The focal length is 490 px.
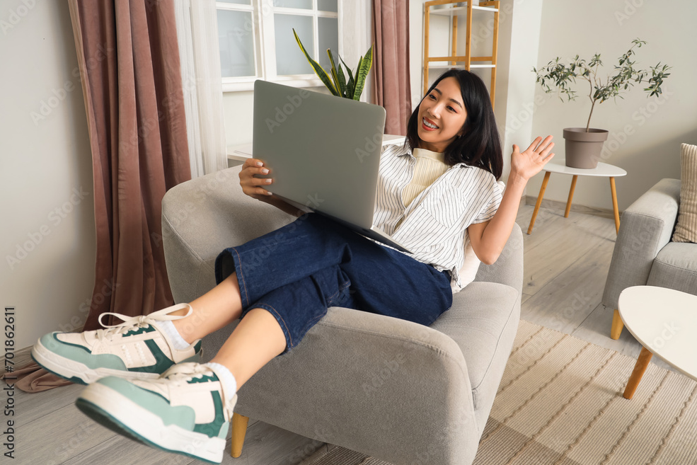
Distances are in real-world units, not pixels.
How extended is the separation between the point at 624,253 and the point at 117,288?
192cm

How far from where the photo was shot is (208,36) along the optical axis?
194 cm

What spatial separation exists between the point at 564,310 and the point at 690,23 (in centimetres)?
199

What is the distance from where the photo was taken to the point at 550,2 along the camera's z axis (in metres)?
3.38

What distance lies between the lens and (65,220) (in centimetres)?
178

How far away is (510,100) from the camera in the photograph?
11.2 ft

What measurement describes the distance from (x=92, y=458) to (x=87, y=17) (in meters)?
1.33

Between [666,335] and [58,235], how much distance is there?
6.34 feet

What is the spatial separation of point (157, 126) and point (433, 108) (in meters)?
1.00

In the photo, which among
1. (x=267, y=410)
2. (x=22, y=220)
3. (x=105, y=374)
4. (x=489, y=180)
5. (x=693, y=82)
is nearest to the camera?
(x=105, y=374)

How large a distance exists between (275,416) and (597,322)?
60.1 inches

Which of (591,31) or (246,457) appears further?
(591,31)

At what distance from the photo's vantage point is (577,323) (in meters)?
2.07

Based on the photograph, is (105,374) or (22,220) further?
(22,220)

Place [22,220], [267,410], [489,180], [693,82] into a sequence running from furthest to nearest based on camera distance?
[693,82]
[22,220]
[489,180]
[267,410]

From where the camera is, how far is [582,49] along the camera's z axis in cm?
330

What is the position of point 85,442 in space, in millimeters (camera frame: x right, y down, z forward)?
(-740, 592, 1392)

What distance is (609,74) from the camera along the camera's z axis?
10.6 ft

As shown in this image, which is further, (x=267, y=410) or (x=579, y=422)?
(x=579, y=422)

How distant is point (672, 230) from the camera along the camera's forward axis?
2017mm

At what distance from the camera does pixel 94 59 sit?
64.8 inches

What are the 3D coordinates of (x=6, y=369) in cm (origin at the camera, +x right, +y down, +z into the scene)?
(-116, 47, 168)

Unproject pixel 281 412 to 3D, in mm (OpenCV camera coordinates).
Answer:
(-154, 413, 1133)
